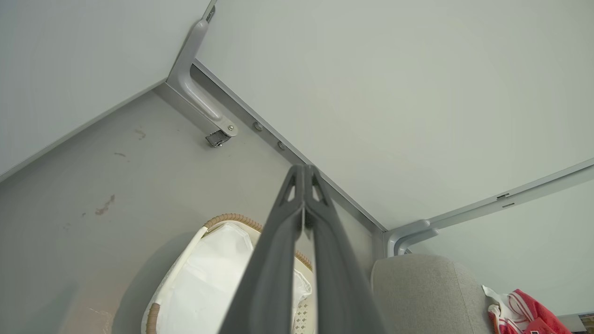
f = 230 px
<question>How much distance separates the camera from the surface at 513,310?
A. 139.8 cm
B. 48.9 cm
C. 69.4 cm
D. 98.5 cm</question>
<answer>B.</answer>
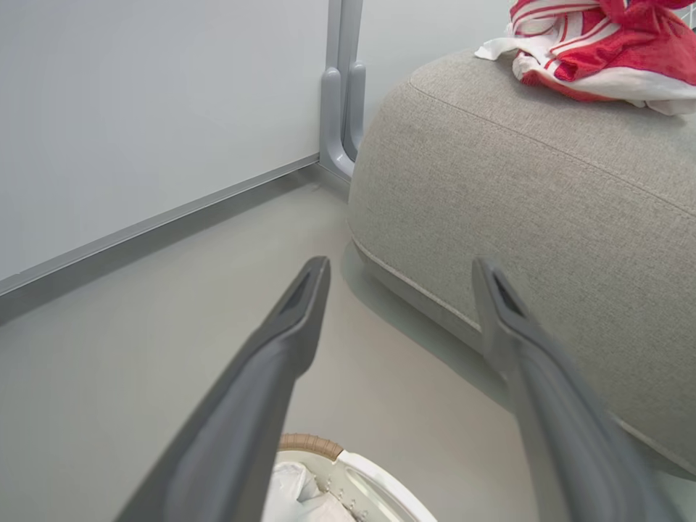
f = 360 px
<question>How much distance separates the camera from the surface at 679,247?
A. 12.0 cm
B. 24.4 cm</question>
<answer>B.</answer>
